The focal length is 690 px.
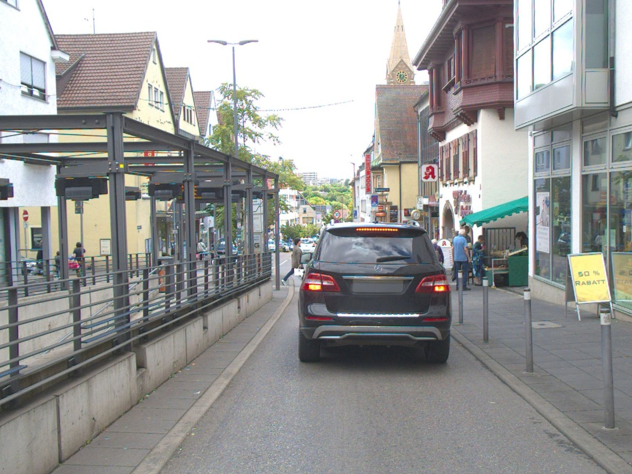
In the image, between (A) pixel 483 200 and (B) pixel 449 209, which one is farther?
(B) pixel 449 209

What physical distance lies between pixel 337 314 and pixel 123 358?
2.65 meters

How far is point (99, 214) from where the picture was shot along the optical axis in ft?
133

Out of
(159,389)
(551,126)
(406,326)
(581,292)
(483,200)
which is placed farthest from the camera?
(483,200)

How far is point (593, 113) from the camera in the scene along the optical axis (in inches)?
507

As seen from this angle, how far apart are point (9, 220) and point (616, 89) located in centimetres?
2098

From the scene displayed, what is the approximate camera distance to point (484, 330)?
11.4 metres

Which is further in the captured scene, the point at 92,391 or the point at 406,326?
the point at 406,326

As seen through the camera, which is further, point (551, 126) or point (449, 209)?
point (449, 209)

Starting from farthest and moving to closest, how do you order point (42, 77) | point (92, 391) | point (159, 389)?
point (42, 77), point (159, 389), point (92, 391)

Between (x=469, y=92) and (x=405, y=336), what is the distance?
55.3ft

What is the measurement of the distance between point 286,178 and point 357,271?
1822 cm

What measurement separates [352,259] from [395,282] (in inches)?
22.4

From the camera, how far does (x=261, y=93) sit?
26.0 meters

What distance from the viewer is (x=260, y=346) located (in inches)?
400

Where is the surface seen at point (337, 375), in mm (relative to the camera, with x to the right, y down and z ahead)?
(244, 1516, 7929)

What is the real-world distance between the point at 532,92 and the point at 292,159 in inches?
542

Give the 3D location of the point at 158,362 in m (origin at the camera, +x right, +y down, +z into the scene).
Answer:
(-1.58, 1.21, 7.07)

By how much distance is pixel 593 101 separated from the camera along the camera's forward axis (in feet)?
39.1

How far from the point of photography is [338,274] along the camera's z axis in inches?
318

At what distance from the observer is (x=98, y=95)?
40834mm

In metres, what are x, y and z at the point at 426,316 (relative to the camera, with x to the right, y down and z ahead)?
(1.25, 0.86, 7.85)

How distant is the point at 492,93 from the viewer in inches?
890
